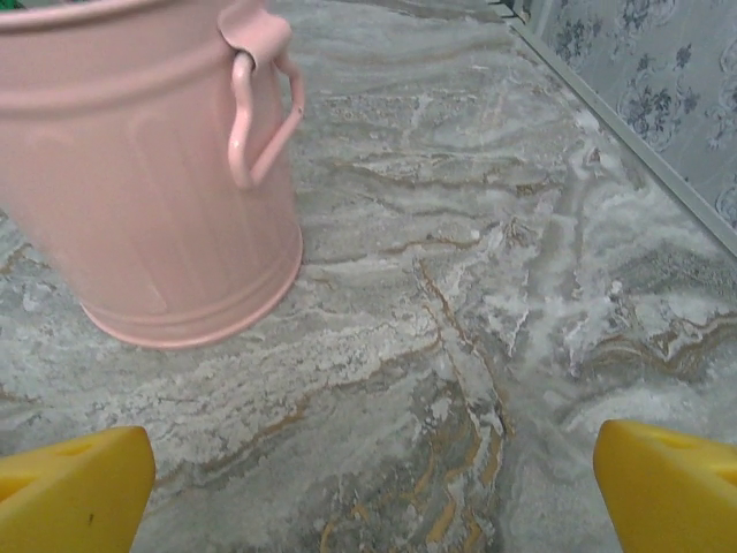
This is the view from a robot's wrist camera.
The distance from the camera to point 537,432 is 15.1 centimetres.
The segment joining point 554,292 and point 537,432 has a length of 6.3 centimetres.
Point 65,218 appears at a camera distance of 11.5 centimetres.
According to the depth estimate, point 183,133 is 10.2 centimetres from the camera.
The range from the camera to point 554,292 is 18.8 centimetres.
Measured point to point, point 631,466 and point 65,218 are 14.0 centimetres apart.
